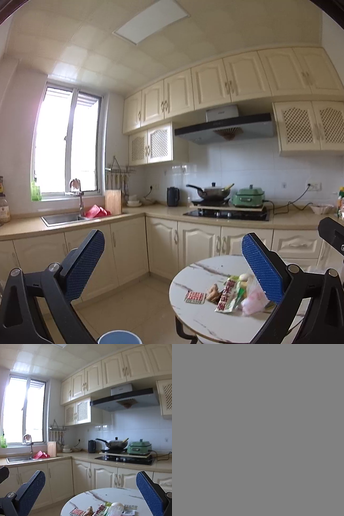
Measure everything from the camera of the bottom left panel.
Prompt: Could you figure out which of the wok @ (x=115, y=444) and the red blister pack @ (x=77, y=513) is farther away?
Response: the wok

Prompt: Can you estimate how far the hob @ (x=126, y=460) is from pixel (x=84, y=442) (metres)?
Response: ~1.25 m

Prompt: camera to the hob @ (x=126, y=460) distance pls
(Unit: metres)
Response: ~1.22 m

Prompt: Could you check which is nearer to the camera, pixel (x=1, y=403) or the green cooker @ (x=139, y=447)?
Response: the green cooker @ (x=139, y=447)

